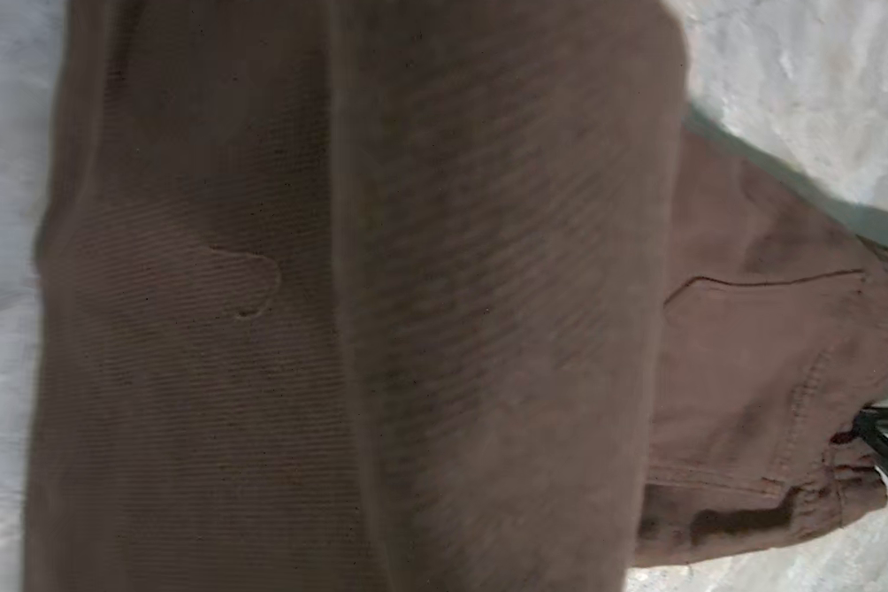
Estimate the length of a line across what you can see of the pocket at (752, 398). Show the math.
True span ≈ 11.8 cm
Edges: (743, 489), (764, 284)
Apparent span = √((764 - 743)² + (489 - 284)²) = 206 px
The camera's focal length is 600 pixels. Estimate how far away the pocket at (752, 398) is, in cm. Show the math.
Distance = focal length · true span / apparent span = 600 · 11.8 / 206 = 34.4 cm
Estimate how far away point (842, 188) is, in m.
0.35
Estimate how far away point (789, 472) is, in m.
0.37
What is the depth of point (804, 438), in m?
0.36
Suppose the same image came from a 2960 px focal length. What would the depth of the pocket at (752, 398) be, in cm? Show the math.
Distance = focal length · true span / apparent span = 2960 · 11.8 / 206 = 169.6 cm
